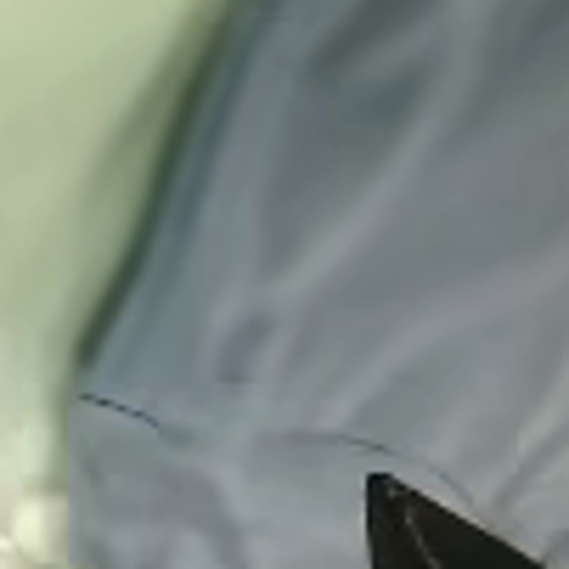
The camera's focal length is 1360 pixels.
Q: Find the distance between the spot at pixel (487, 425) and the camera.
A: Depth: 0.336 m.
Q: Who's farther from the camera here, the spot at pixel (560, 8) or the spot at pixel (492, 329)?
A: The spot at pixel (492, 329) is the farther one.
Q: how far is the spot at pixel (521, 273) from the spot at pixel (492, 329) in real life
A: It comes to 0.015 m.
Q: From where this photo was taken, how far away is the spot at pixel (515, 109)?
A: It's 0.265 m away.
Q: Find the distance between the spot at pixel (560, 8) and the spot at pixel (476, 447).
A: About 0.125 m, straight-line.
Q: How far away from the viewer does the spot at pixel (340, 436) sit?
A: About 0.289 m.
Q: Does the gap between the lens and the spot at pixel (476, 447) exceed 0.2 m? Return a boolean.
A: True
